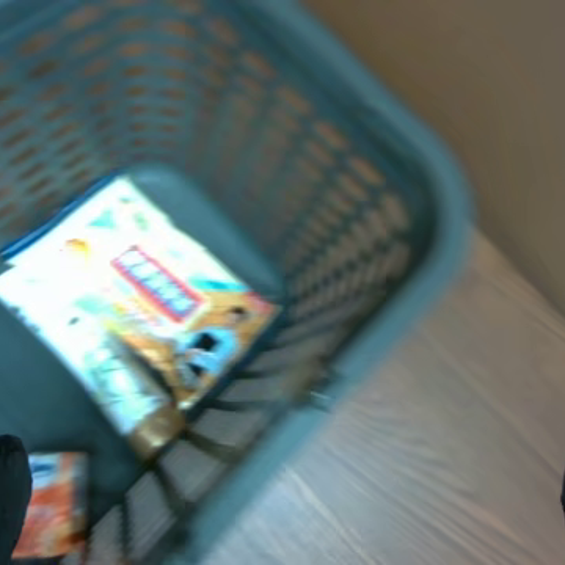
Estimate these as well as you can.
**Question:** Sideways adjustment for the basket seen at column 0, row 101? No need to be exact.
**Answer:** 18 cm left

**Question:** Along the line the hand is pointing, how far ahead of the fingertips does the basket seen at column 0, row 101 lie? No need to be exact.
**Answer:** About 27 cm

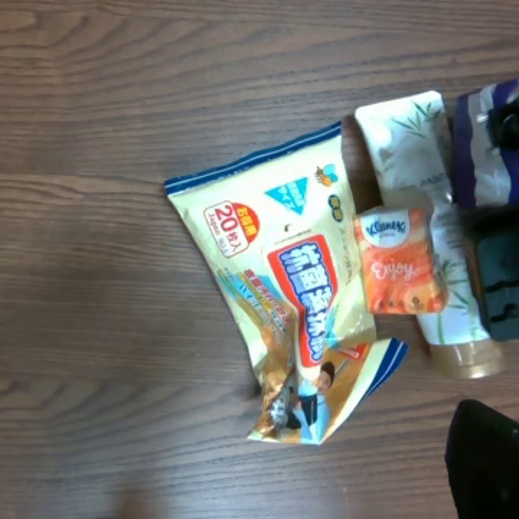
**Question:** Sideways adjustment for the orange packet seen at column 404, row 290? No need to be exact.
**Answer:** 15 cm right

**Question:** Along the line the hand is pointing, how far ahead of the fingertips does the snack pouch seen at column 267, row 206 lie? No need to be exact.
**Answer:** About 24 cm

